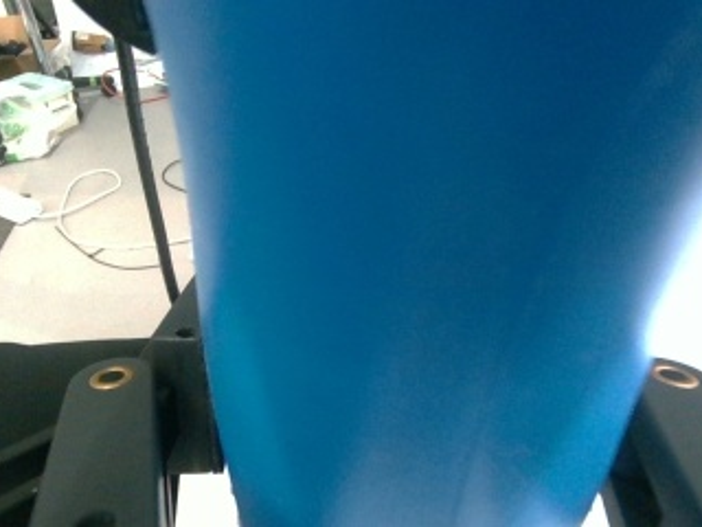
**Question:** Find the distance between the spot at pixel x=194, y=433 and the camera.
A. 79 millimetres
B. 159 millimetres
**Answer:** A

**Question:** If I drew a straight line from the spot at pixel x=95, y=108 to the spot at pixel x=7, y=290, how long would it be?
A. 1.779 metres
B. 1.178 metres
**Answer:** A

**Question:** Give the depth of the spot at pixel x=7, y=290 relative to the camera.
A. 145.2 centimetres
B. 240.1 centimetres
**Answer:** A

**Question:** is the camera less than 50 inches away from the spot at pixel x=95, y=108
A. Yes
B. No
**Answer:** B

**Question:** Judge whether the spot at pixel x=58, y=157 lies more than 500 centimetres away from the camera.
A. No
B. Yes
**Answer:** A

